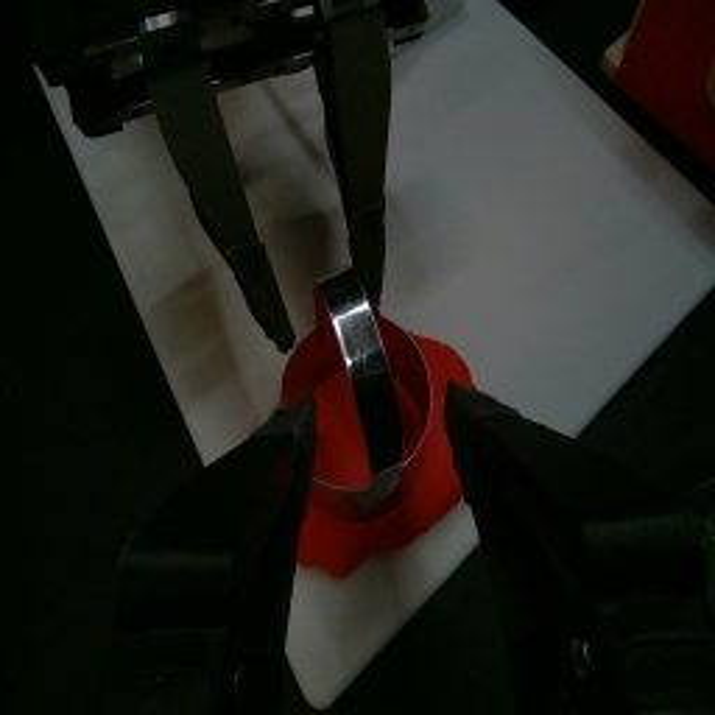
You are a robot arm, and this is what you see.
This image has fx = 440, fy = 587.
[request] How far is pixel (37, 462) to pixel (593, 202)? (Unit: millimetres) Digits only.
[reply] 299
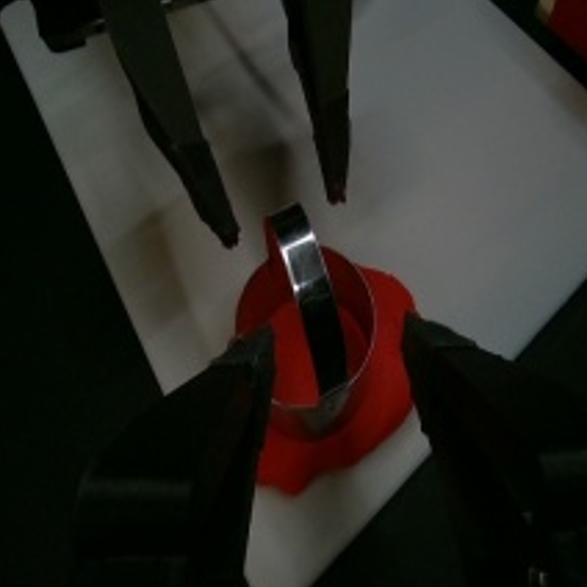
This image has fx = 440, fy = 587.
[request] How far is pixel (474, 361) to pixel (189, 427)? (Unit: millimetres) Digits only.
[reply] 67
